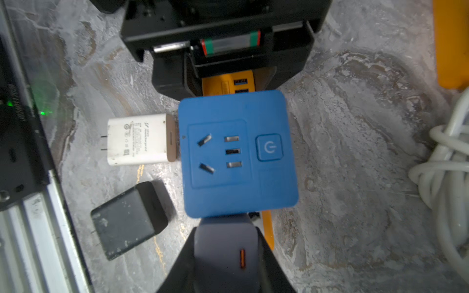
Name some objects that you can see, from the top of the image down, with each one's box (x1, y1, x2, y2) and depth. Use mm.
- white charger: [107, 114, 177, 166]; 154 mm
- black charger: [91, 182, 168, 260]; 146 mm

